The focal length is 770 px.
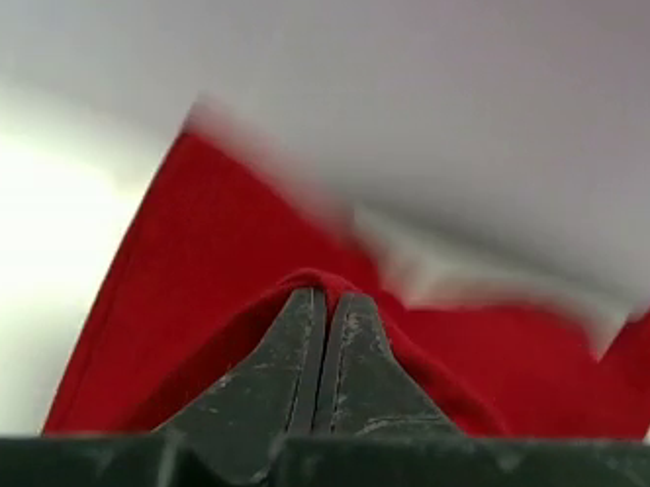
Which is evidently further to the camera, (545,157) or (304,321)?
(545,157)

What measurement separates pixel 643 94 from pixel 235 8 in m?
0.337

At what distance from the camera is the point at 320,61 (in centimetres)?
61.5

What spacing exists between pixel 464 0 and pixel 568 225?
0.279 metres

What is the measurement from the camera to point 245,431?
0.270ft

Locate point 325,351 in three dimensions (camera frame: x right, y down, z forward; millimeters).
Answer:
(0, 15, 112)

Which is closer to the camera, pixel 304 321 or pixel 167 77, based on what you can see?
pixel 304 321

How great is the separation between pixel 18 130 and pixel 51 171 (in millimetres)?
43

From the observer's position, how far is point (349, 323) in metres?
0.124

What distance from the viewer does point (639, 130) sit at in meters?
0.649

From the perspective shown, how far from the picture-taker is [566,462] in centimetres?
3.3

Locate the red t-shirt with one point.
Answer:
(192, 278)

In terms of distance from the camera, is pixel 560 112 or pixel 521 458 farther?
pixel 560 112

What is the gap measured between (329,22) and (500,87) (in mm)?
152

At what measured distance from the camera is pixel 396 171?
707mm

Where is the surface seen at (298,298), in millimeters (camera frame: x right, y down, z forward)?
(-5, 10, 140)

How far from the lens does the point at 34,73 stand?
61.9 cm

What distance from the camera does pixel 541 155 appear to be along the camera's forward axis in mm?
681
